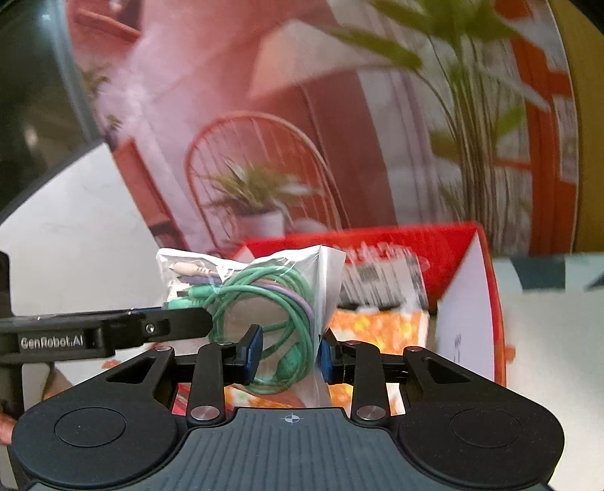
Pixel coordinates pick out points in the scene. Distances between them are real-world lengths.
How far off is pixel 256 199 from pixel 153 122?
383mm

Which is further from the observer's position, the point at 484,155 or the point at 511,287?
the point at 484,155

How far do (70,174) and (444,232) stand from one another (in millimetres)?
1328

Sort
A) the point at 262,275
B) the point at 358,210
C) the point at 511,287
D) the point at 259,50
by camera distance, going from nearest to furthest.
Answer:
the point at 262,275 < the point at 511,287 < the point at 259,50 < the point at 358,210

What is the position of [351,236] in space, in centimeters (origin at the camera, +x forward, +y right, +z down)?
(31.8, 6.9, -3.2)

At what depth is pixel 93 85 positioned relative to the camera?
647 millimetres

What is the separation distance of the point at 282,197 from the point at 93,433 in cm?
62.5

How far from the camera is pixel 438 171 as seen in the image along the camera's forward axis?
44.4 centimetres

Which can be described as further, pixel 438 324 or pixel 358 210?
pixel 358 210

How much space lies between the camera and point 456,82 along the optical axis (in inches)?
12.89

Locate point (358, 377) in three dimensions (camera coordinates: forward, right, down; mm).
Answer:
(74, 19, 32)

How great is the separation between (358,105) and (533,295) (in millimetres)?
417

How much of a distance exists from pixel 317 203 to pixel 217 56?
0.40 meters

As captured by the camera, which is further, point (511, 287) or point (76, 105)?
point (76, 105)

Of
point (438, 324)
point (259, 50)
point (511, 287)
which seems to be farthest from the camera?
point (259, 50)

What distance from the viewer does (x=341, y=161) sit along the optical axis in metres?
0.52

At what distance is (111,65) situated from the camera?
0.57 meters

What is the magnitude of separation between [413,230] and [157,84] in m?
0.70

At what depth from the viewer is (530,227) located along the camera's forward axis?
391mm

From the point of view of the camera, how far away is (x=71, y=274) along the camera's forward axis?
1.00 metres

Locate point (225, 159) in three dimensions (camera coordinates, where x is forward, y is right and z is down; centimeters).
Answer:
(63.7, -15.7, -25.1)

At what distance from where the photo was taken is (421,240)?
281 millimetres

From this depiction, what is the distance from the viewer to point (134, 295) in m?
1.18
